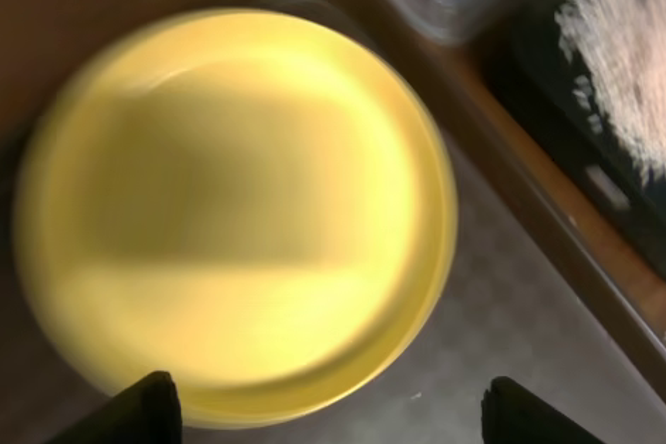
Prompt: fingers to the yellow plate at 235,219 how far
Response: 13.8 cm

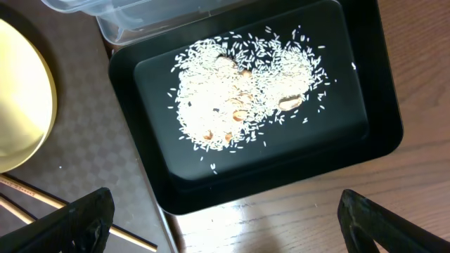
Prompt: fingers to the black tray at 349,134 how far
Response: 23.7 cm

